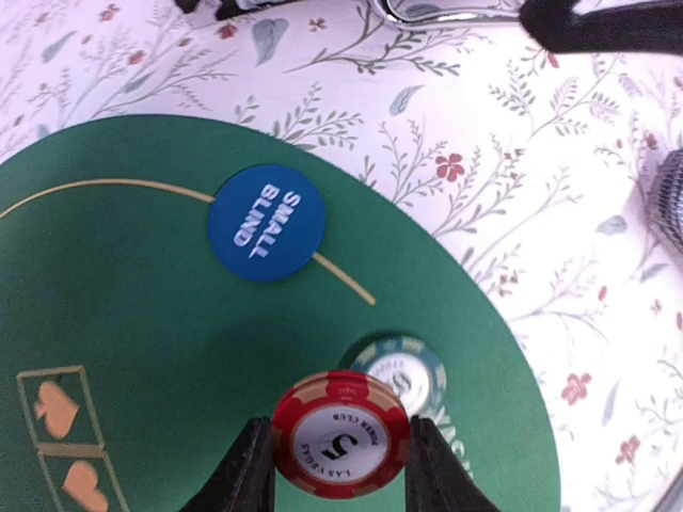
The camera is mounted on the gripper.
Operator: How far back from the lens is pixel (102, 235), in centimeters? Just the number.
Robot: 15.0
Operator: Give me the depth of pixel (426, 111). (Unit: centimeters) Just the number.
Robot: 15.9
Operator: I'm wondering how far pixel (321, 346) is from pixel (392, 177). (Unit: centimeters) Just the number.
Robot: 7.7
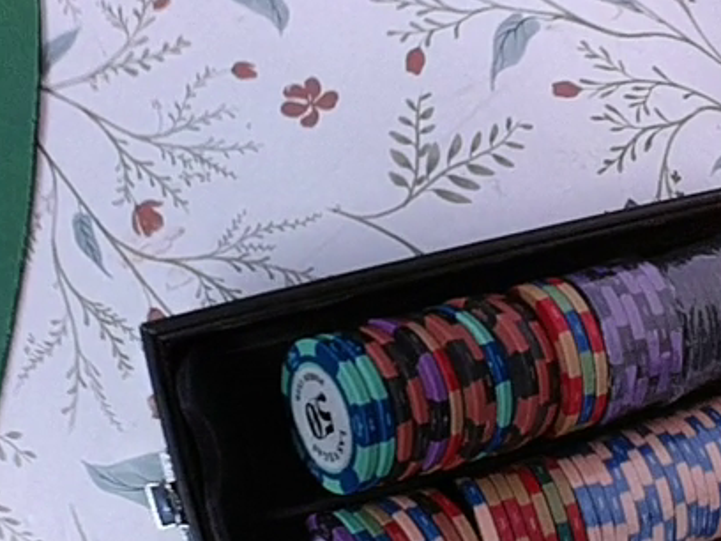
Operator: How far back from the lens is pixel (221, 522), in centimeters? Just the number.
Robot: 12.4
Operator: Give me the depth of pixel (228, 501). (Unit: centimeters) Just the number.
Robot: 13.0
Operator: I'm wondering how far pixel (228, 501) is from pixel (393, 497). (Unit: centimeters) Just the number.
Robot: 4.0
